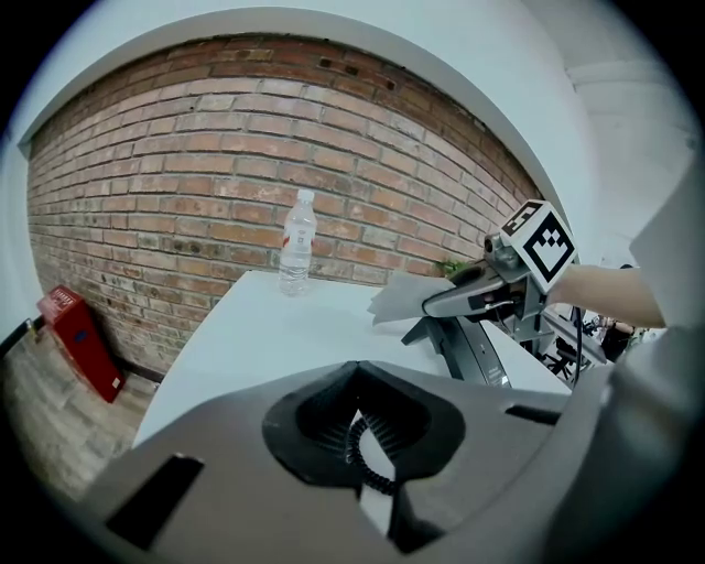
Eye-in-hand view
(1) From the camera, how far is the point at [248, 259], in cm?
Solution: 42.3cm.
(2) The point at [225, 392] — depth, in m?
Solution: 0.137m.
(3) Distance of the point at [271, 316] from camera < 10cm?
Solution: No.
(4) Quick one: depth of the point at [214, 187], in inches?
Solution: 12.8in.
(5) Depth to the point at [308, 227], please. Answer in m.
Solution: 0.313m.
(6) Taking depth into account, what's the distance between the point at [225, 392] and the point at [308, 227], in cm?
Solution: 29.5cm.
